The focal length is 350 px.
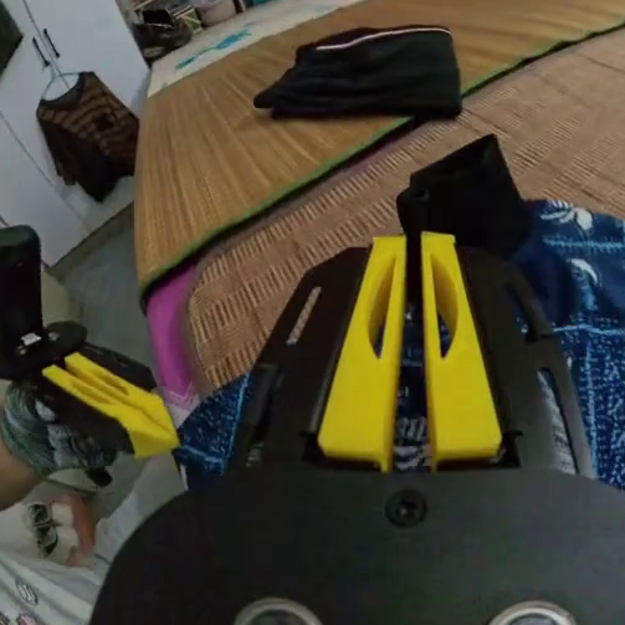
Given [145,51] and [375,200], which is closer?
[375,200]

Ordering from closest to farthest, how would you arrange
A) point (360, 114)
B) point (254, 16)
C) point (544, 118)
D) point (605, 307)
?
1. point (605, 307)
2. point (544, 118)
3. point (360, 114)
4. point (254, 16)

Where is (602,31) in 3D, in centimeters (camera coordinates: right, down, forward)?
(57.8, -57.7, 39.5)

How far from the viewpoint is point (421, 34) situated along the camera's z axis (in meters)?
0.473

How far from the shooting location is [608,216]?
236 mm

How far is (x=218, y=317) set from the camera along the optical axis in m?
0.380

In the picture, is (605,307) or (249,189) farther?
(249,189)

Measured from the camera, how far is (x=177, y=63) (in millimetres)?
1257

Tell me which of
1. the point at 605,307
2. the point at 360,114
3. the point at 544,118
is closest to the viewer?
the point at 605,307

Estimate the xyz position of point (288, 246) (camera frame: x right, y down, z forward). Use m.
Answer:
(-0.027, -0.072, 0.391)

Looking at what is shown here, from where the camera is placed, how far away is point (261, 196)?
1.473ft

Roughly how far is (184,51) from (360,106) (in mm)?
1544

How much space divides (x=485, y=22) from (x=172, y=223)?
31.10 inches

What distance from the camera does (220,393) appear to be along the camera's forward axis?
0.308 metres

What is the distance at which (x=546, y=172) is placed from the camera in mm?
299

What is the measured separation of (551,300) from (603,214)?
0.120m

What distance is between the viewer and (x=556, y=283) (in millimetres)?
228

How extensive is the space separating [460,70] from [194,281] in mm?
534

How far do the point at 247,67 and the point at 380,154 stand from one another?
0.685m

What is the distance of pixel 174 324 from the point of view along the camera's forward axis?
0.410m

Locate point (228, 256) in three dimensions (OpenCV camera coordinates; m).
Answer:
(-0.103, -0.063, 0.423)

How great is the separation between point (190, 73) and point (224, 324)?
110.2 cm

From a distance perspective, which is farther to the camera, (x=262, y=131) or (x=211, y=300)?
(x=262, y=131)
